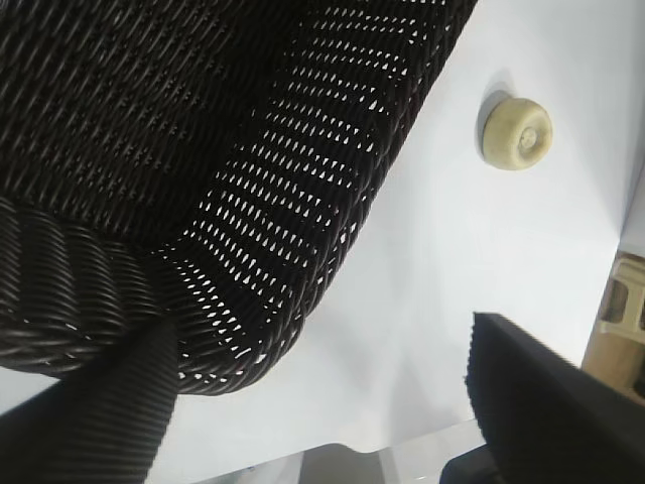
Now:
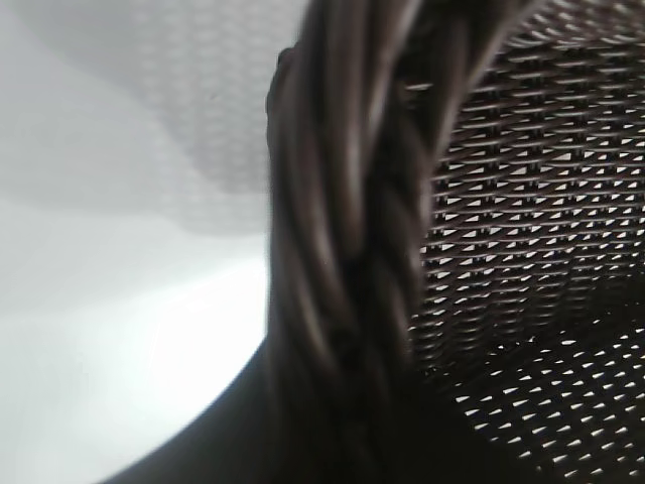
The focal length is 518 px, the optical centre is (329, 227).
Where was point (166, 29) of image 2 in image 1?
out of view
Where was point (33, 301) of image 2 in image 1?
out of view
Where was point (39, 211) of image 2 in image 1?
out of view
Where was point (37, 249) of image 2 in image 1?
out of view
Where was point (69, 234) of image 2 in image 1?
out of view
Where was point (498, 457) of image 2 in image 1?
on the gripper
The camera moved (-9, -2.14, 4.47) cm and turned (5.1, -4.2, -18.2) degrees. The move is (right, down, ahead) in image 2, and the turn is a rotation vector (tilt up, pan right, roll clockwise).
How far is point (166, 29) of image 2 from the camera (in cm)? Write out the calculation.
In image 1: out of view, so can't triangulate
Depth ~ 19.8 cm
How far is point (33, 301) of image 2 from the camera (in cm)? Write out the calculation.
In image 1: out of view, so can't triangulate
Depth ~ 22.0 cm
